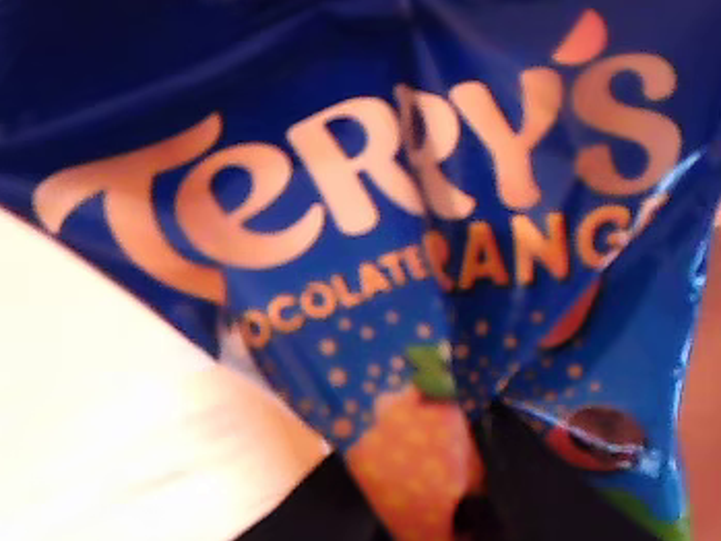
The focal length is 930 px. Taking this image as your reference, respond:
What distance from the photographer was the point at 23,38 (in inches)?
3.97

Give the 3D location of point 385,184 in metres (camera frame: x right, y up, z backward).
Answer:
(0.003, 0.010, -0.103)

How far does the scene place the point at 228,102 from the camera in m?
0.104

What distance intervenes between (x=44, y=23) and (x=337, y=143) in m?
0.034

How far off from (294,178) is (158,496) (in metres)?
0.178

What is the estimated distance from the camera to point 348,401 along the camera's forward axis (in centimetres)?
10.1

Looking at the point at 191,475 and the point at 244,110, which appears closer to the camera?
the point at 244,110

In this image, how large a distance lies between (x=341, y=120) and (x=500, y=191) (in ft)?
0.065

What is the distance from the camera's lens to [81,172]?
10.3cm

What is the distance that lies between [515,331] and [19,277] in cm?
17.4

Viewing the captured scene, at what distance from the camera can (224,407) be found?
26.3cm

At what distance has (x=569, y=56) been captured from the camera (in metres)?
0.107

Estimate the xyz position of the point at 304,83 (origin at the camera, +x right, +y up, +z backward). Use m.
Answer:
(-0.006, 0.021, -0.104)

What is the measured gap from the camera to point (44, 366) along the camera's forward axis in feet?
0.818

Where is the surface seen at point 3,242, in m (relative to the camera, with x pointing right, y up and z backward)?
(-0.091, 0.007, -0.245)

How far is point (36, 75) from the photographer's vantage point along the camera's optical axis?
0.102 m

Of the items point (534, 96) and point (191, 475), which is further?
point (191, 475)

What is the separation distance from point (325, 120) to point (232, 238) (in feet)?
0.054

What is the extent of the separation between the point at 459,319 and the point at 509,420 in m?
0.016

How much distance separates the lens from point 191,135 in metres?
0.104
